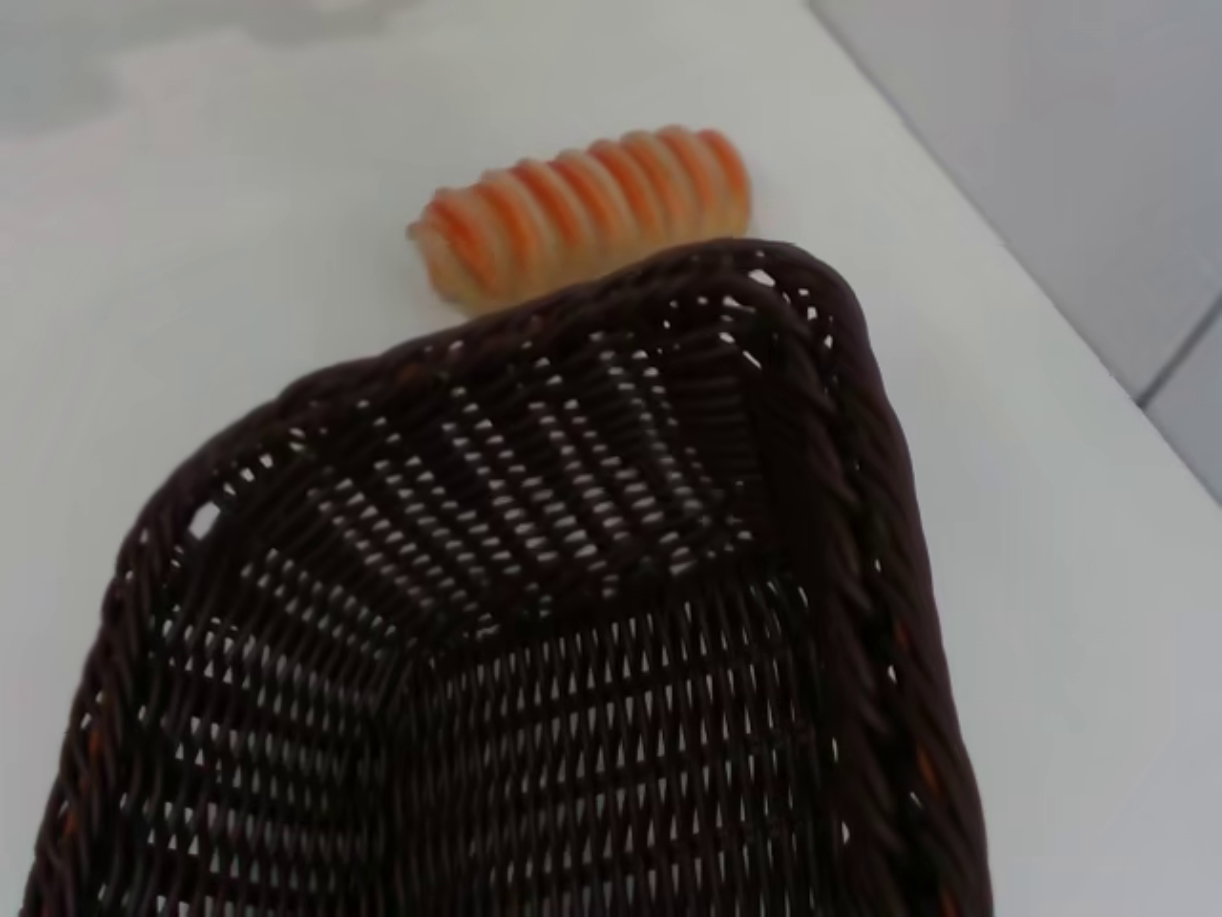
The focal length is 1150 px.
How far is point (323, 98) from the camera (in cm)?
55.9
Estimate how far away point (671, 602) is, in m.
0.402
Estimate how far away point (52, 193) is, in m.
0.507
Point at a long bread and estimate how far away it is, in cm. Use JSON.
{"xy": [583, 207], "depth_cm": 47.8}
